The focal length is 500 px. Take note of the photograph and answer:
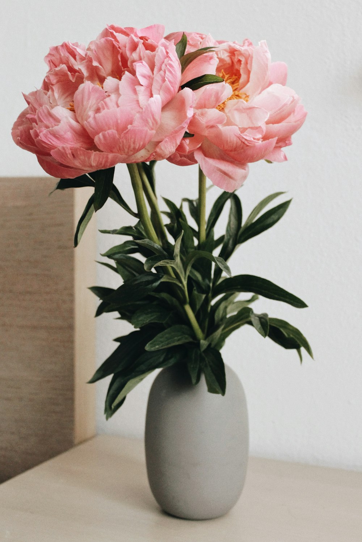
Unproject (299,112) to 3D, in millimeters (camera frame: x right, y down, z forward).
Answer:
(110, -147, 464)

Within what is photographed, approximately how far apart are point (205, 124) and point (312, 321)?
41 centimetres

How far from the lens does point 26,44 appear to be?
897 millimetres

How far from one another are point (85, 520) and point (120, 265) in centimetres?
29

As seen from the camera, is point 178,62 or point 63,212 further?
point 63,212

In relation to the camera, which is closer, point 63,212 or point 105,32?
point 105,32

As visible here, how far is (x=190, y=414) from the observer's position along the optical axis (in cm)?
53

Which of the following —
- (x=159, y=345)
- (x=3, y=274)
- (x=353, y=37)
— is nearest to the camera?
(x=159, y=345)

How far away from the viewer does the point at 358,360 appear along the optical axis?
724 millimetres

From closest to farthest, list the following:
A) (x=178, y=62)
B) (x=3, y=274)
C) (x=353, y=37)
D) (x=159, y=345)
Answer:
1. (x=178, y=62)
2. (x=159, y=345)
3. (x=353, y=37)
4. (x=3, y=274)

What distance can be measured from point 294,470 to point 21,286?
52cm

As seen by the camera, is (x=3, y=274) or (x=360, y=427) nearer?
(x=360, y=427)

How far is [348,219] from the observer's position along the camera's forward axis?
0.72m

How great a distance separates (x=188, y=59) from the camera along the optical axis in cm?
43

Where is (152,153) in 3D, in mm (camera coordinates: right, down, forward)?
(-23, -96, 410)

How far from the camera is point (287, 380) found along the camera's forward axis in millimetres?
756

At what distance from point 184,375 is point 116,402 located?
8 centimetres

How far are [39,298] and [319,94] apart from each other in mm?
543

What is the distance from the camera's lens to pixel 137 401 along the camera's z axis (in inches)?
33.0

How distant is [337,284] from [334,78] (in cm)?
30

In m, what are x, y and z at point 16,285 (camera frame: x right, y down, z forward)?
(-0.28, 0.02, 0.86)

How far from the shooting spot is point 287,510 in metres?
0.59

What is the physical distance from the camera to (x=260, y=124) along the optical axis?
0.43 meters
